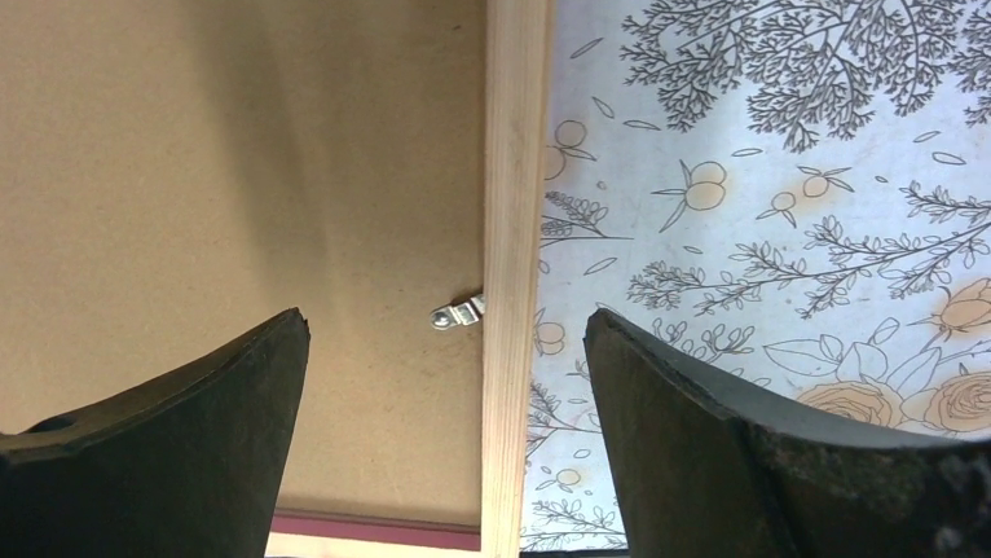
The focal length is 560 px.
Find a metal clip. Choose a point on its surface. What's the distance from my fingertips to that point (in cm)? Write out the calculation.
Where the fingertips would meet: at (444, 322), depth ≈ 14.9 cm
Metal clip: at (456, 315), depth ≈ 17.8 cm
Ahead = object depth − fingertip depth = 17.8 − 14.9 = 2.9 cm
Right of the fingertips ≈ 0.3 cm
Down from the fingertips ≈ 0.1 cm
Straight-line distance = √(ahead² + right² + down²) = √(2.9² + 0.3² + 0.1²) = 2.9 cm
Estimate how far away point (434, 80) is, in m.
0.148
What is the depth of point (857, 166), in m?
0.154
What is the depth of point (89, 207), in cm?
17.7
